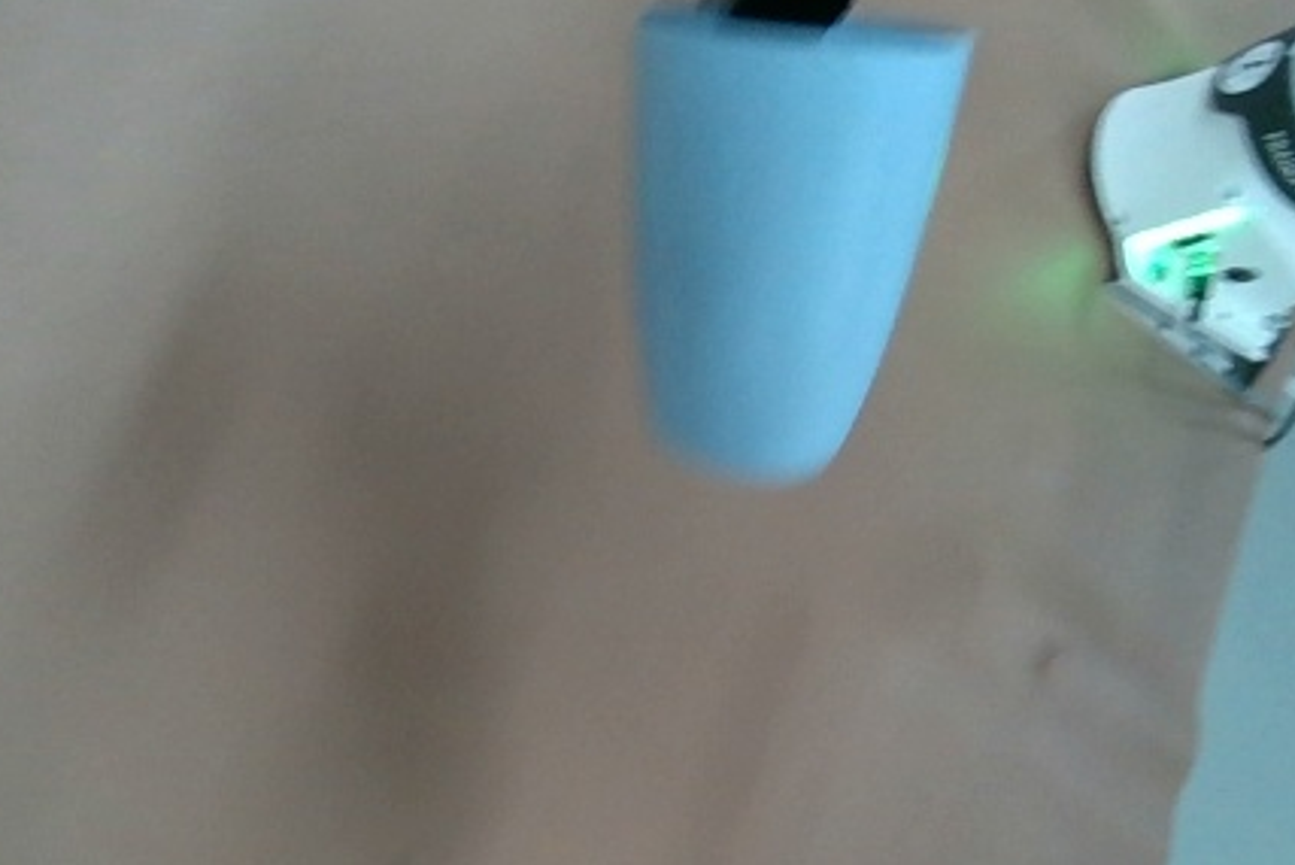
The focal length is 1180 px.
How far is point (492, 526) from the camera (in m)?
0.621
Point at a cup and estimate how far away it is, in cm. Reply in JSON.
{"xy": [783, 229], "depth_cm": 25.7}
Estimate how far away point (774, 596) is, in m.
0.697
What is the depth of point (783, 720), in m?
0.694
